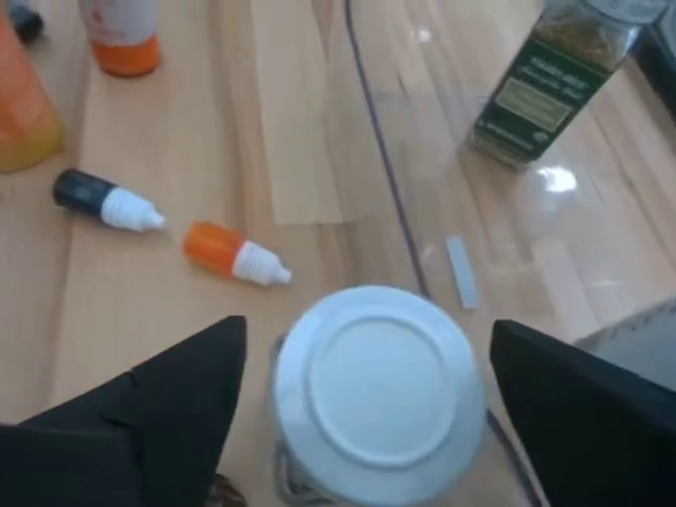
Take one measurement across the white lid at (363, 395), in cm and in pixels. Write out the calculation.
Actual span ≈ 4.5 cm
Edges: (271, 395), (483, 395)
Span in pixels = 483 − 271 = 212 px
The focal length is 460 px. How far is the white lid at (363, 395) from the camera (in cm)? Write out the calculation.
Distance from the camera = focal length × actual span / span in pixels = 460 × 4.5 / 212 = 9.8 cm
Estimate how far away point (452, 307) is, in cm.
22.5
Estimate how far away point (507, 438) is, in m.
0.199
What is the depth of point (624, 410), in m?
0.065
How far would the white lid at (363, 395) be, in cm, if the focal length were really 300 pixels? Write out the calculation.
Distance from the camera = focal length × actual span / span in pixels = 300 × 4.5 / 212 = 6.4 cm
